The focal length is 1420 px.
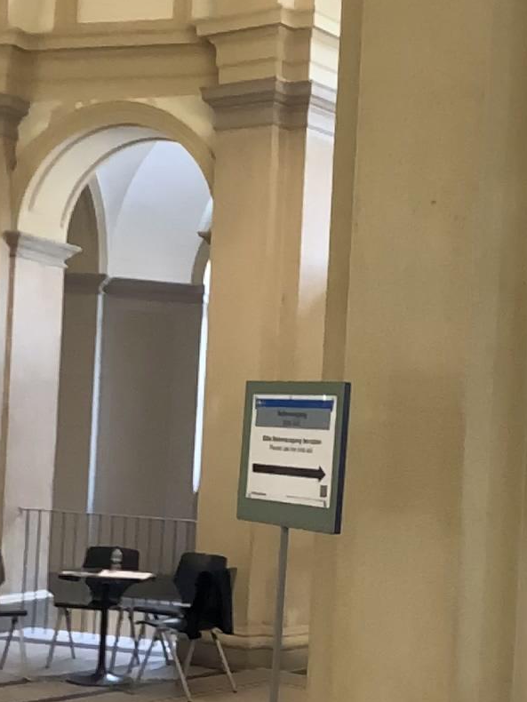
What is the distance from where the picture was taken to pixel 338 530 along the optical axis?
4137mm

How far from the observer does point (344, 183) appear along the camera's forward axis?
444 cm

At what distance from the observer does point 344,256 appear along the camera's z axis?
4.39 meters

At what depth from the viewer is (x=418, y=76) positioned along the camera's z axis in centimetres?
423

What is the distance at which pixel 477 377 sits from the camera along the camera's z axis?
3.91 metres

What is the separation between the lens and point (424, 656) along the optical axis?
4.01 metres

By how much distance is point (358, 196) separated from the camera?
438 centimetres

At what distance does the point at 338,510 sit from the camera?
4071 millimetres
